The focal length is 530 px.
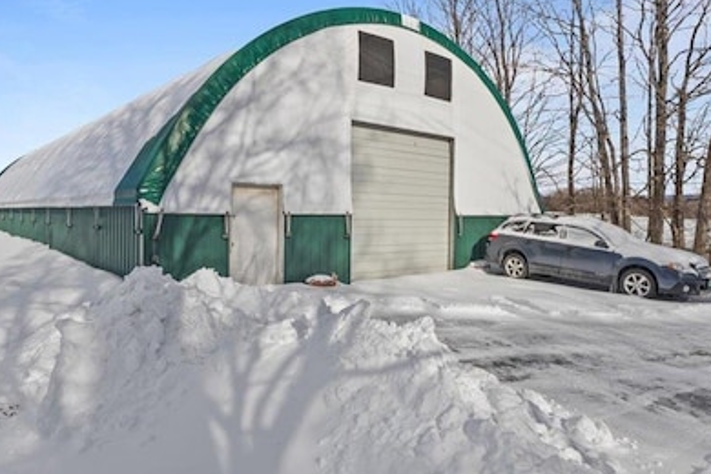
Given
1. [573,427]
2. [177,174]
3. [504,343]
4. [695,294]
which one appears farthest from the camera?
[695,294]

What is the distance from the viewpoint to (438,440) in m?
3.85

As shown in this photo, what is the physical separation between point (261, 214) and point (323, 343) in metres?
6.74

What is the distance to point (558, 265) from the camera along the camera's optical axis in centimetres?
1349

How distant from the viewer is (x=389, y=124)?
13.5 m

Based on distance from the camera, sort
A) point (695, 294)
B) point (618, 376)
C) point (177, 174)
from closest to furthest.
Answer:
point (618, 376), point (177, 174), point (695, 294)

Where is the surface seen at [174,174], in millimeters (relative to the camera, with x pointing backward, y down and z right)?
(-10127, -1235, -3545)

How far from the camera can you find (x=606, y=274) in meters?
12.7

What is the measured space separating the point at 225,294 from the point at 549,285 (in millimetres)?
8858

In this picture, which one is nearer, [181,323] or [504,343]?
[181,323]

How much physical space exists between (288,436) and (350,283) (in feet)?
29.6

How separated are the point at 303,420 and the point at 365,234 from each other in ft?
30.6

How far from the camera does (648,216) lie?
67.8 ft

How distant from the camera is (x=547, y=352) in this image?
25.1ft

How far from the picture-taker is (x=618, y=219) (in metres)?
21.9

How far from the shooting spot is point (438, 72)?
581 inches

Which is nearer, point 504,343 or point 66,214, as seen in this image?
point 504,343

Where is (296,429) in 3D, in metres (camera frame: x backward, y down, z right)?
(-4.18, 1.50, -0.47)

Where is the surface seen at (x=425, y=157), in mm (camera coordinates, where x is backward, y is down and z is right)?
(-14688, -2202, 1911)

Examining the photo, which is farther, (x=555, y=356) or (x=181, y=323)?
(x=555, y=356)

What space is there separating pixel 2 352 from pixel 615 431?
6216mm

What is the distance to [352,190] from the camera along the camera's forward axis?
13.1 meters

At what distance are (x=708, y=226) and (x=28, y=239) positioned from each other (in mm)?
23939
